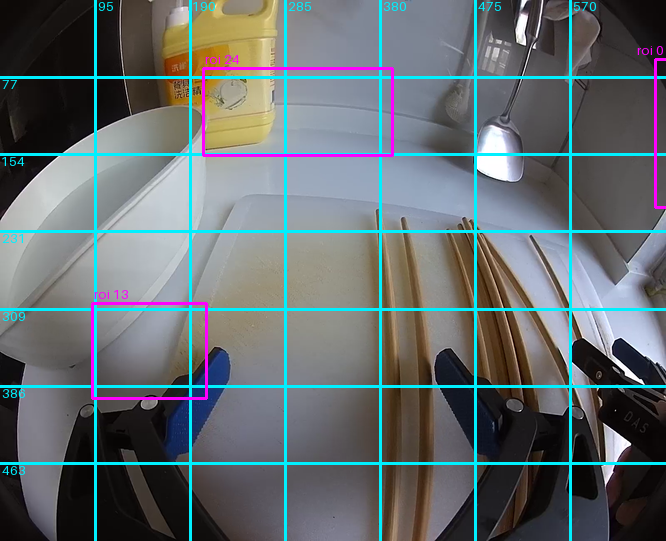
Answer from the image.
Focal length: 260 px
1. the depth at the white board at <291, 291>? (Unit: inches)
5.7
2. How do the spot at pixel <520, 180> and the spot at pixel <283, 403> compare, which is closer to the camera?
spot at pixel <283, 403>
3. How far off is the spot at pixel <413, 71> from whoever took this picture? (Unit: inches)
10.3
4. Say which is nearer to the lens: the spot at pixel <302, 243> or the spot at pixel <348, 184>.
spot at pixel <302, 243>
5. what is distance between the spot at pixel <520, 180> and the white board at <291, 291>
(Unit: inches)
17.3
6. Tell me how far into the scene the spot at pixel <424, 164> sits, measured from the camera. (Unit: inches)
11.4
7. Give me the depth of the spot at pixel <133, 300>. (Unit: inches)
4.4
